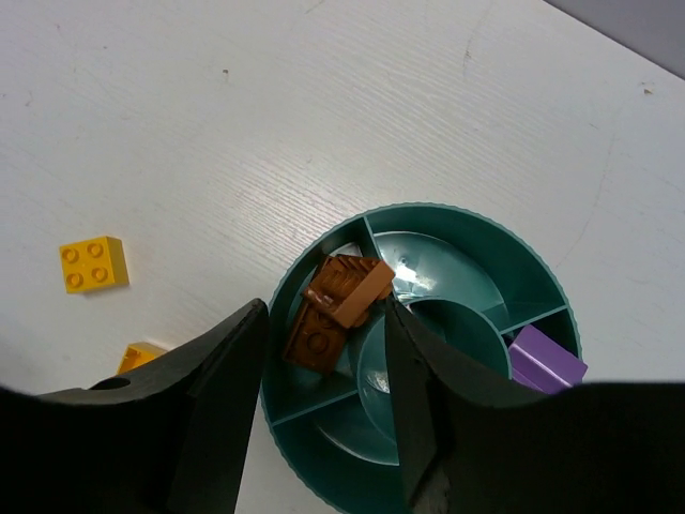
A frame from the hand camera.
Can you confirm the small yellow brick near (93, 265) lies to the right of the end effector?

no

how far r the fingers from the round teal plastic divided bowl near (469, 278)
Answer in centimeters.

13.7 centimeters

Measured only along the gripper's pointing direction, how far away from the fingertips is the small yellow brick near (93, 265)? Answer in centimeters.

8.5 centimeters

